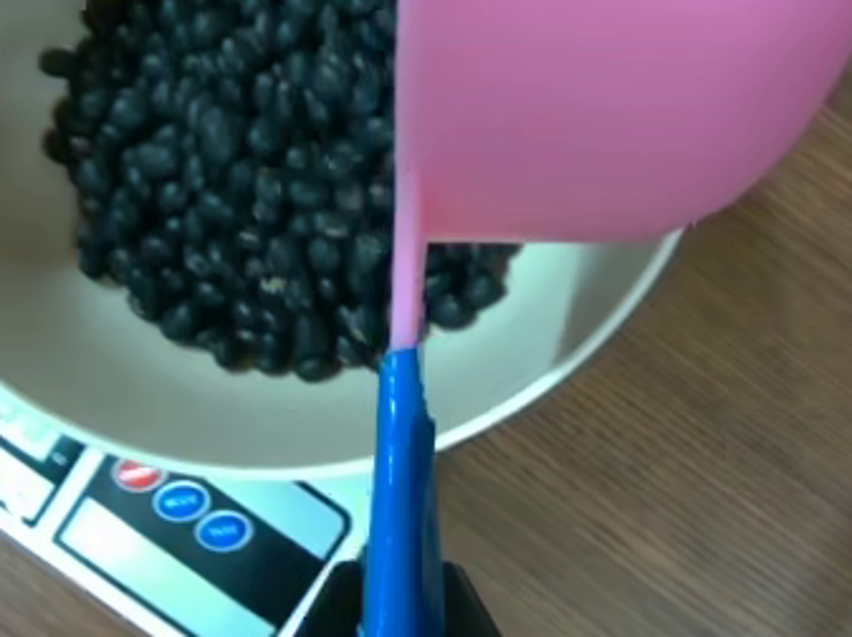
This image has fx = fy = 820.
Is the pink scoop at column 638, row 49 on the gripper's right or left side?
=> Right, judging by the image.
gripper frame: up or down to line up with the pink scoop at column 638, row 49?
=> The gripper should go up.
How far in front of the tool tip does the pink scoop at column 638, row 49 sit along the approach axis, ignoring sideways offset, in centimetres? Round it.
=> 1 centimetre more.
